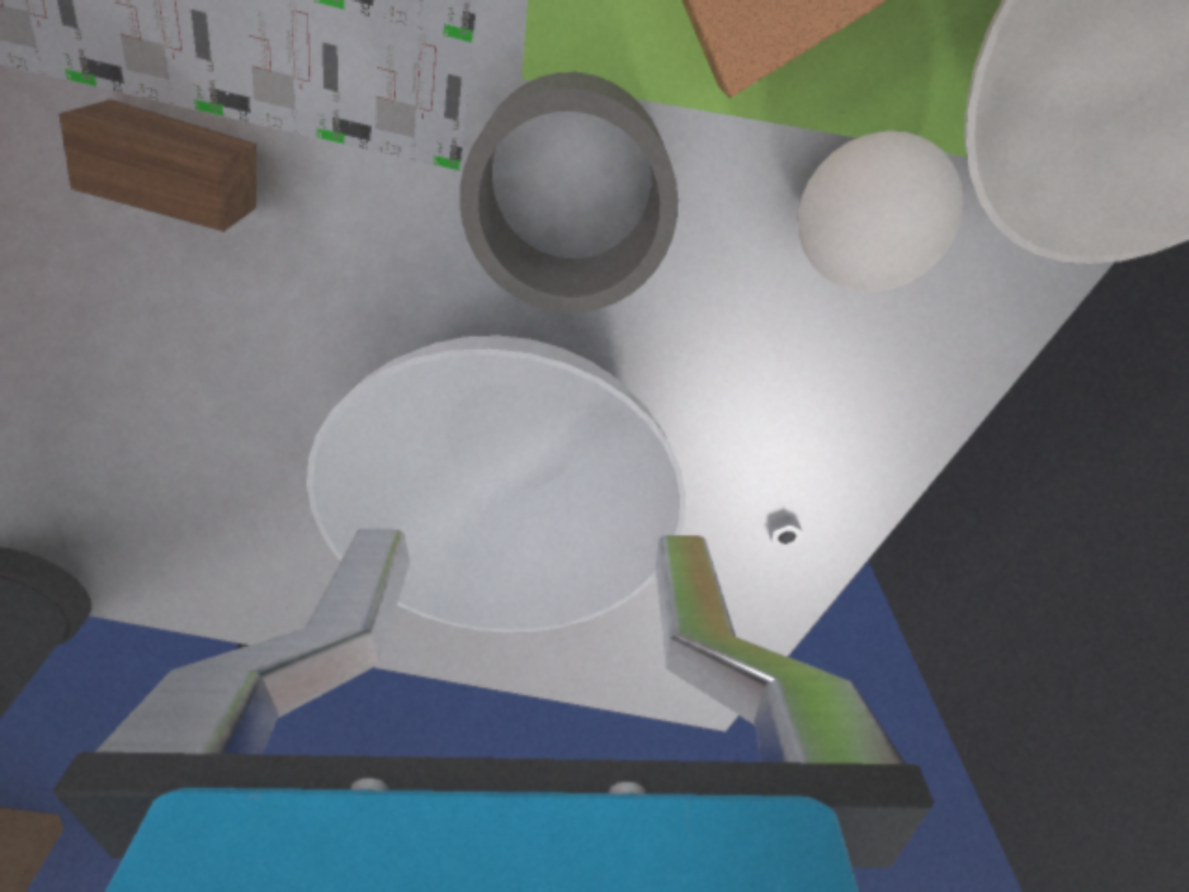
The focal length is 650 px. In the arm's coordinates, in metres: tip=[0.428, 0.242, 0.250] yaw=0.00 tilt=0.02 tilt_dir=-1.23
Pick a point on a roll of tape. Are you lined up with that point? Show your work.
Roll of tape: pixel (556, 272)
Where the gripper would land: (565, 214)
Gap right in the picture ≈ -0.004 m
Gap up in the picture ≈ -0.022 m
Picture right, in the arm's axes = (cos(yaw), sin(yaw)) = (cos(0.00), sin(0.00)) = (1.000, 0.000)
Picture up, in the arm's axes = (-sin(yaw), cos(yaw)) = (0.000, 1.000)
Move = gap right * picture right + gap up * picture up = -0.004 * (1.000, 0.000) + (-0.022) * (0.000, 1.000) = (-0.004, -0.022) m
New position = tip + move = (0.428, 0.242) + (-0.004, -0.022) = (0.424, 0.220) m
Distance to move = sqrt((-0.004)^2 + (-0.022)^2) = 0.022 m
Lined up (within 0.02 m)? 0.022 >= 0.02, so no
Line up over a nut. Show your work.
Nut: pixel (784, 526)
Where the gripper would land: (565, 214)
Gap right in the picture ≈ 0.148 m
Gap up in the picture ≈ -0.199 m
Picture right, in the arm's axes = (cos(yaw), sin(yaw)) = (cos(0.00), sin(0.00)) = (1.000, 0.000)
Picture up, in the arm's axes = (-sin(yaw), cos(yaw)) = (0.000, 1.000)
Move = gap right * picture right + gap up * picture up = 0.148 * (1.000, 0.000) + (-0.199) * (0.000, 1.000) = (0.148, -0.199) m
New position = tip + move = (0.428, 0.242) + (0.148, -0.199) = (0.576, 0.043) m
Distance to move = sqrt(0.148^2 + (-0.199)^2) = 0.248 m
Already lined up (within 0.02 m)? 0.248 >= 0.02, so no
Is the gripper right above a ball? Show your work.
Ball: pixel (881, 210)
Where the gripper would land: (565, 214)
Gap right in the picture ≈ 0.127 m
Gap up in the picture ≈ 0.024 m
Picture right, in the arm's axes = (cos(yaw), sin(yaw)) = (cos(0.00), sin(0.00)) = (1.000, 0.000)
Picture up, in the arm's axes = (-sin(yaw), cos(yaw)) = (0.000, 1.000)
Move = gap right * picture right + gap up * picture up = 0.127 * (1.000, 0.000) + 0.024 * (0.000, 1.000) = (0.127, 0.024) m
New position = tip + move = (0.428, 0.242) + (0.127, 0.024) = (0.555, 0.266) m
Distance to move = sqrt(0.127^2 + 0.024^2) = 0.129 m
Lined up (within 0.02 m)? 0.129 >= 0.02, so no
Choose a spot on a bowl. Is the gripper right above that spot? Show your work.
Bowl: pixel (500, 482)
Where the gripper would land: (565, 214)
Gap right in the picture ≈ -0.041 m
Gap up in the picture ≈ -0.169 m
Picture right, in the arm's axes = (cos(yaw), sin(yaw)) = (cos(0.00), sin(0.00)) = (1.000, 0.000)
Picture up, in the arm's axes = (-sin(yaw), cos(yaw)) = (0.000, 1.000)
Move = gap right * picture right + gap up * picture up = -0.041 * (1.000, 0.000) + (-0.169) * (0.000, 1.000) = (-0.041, -0.169) m
New position = tip + move = (0.428, 0.242) + (-0.041, -0.169) = (0.387, 0.073) m
Distance to move = sqrt((-0.041)^2 + (-0.169)^2) = 0.174 m
Lined up (within 0.02 m)? 0.174 >= 0.02, so no
